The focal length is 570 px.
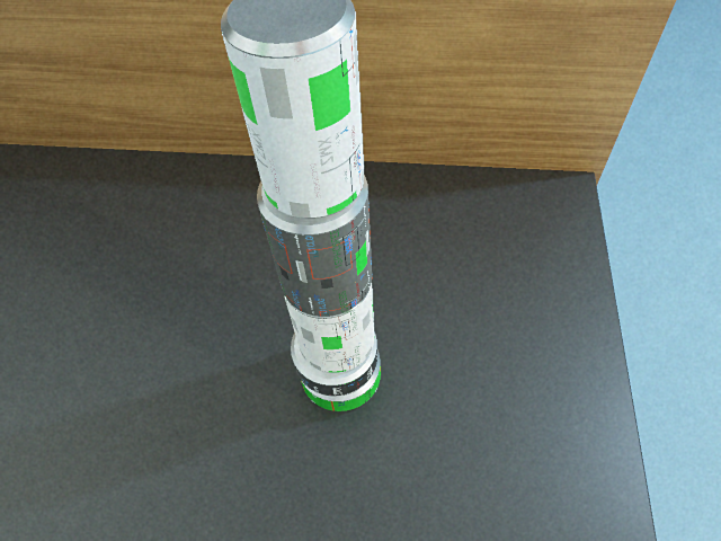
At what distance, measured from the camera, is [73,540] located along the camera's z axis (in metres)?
0.53

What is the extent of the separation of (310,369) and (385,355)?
0.11 metres

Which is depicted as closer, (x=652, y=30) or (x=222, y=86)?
(x=652, y=30)

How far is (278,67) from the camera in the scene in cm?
26.3

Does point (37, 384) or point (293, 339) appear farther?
point (37, 384)

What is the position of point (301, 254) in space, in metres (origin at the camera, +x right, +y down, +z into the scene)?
(-0.039, -0.011, 0.373)

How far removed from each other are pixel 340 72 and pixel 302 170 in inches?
2.41

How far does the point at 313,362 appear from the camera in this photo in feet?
1.72

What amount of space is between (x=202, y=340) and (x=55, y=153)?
413 mm

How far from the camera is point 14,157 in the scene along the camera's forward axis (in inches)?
32.69

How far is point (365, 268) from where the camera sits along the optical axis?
420 millimetres

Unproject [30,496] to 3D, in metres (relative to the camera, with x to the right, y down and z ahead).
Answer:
(-0.320, 0.220, 0.551)

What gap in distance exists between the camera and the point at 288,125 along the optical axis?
0.956 ft

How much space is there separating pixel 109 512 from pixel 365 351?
0.29 meters

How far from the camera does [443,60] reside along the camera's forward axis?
650 mm

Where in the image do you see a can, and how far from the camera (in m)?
[321,256], 0.374 m

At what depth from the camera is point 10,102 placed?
30.61 inches

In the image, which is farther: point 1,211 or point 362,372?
point 1,211
